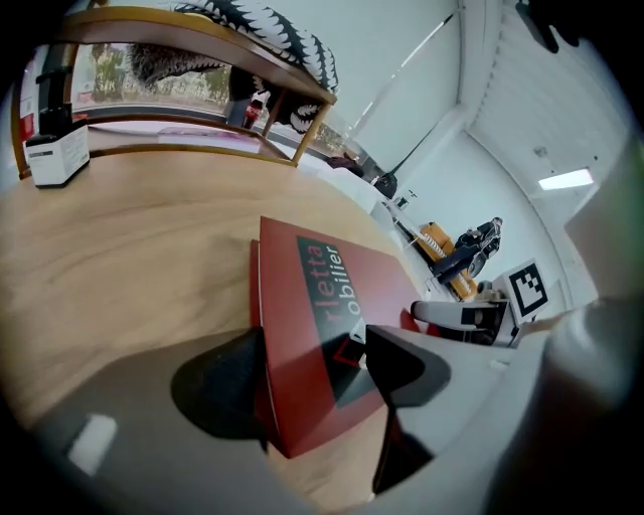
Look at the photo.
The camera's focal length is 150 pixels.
> Along the viewing direction, how far away is point (x=225, y=304)? Use millimetres. Answer in a sentence.
The camera sees point (x=225, y=304) at a depth of 104 millimetres.
> Along the viewing direction, how far away is point (x=231, y=184)? Use millimetres. Answer in a sentence.
The camera sees point (x=231, y=184) at a depth of 200 millimetres.
> Along the viewing direction, how far away is point (x=372, y=130)? Use millimetres. Answer in a sentence.
The camera sees point (x=372, y=130) at a depth of 1085 millimetres.
> Along the viewing direction, how far away is point (x=456, y=273)? Use millimetres. Answer in a sentence.
The camera sees point (x=456, y=273) at a depth of 2258 millimetres.
> Along the viewing direction, how far away is point (x=285, y=320)? Use millimetres. Answer in a sentence.
The camera sees point (x=285, y=320) at a depth of 102 millimetres.
> Along the viewing direction, how far away is point (x=408, y=249)? Use millimetres. Answer in a sentence.
The camera sees point (x=408, y=249) at a depth of 2475 millimetres.
> Tell me the distance from the viewpoint to point (x=434, y=220). Use millimetres. Answer in a sentence.
Seen from the camera, point (x=434, y=220) lies at a depth of 2919 millimetres.
